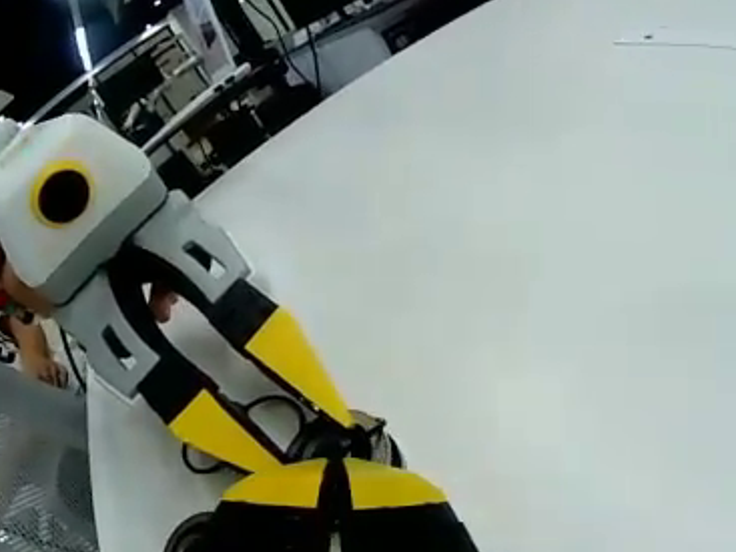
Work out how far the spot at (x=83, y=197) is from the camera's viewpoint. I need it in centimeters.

13.8 cm.

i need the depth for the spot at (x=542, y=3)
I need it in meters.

0.578 m.

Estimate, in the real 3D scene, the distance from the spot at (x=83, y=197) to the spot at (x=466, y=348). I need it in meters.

0.166 m.

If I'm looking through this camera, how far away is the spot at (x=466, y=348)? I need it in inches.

6.7 in.

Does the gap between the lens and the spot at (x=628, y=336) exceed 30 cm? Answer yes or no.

No.

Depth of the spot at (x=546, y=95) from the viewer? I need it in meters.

0.308 m.

